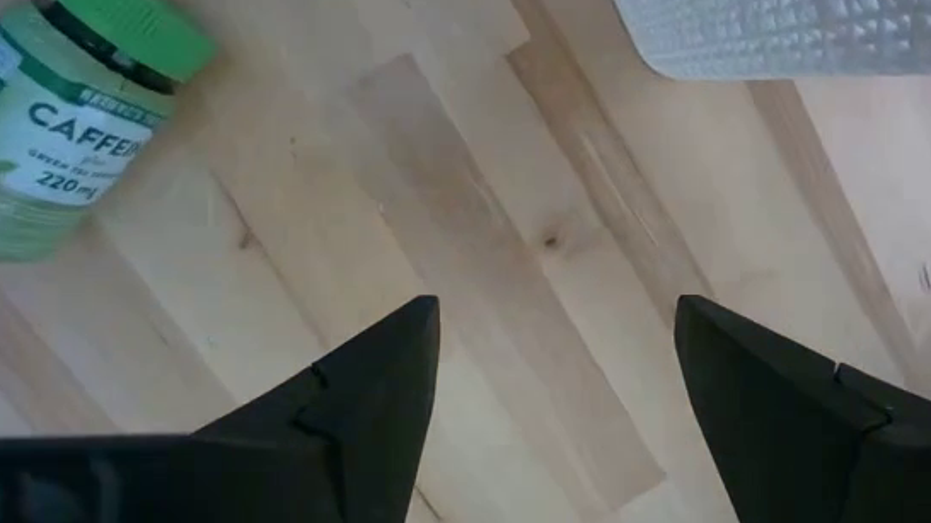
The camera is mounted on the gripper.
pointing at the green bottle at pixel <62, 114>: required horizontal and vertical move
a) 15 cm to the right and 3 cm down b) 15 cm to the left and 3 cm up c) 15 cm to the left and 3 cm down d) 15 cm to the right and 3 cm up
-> b
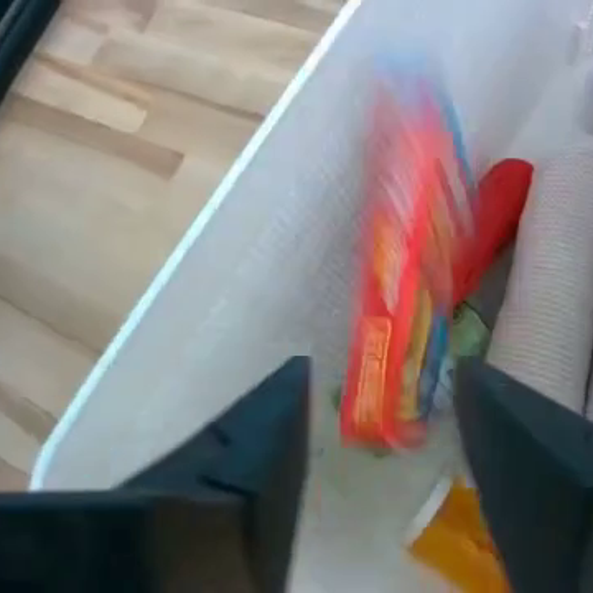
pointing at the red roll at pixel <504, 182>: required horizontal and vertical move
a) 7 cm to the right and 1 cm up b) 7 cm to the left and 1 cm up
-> a
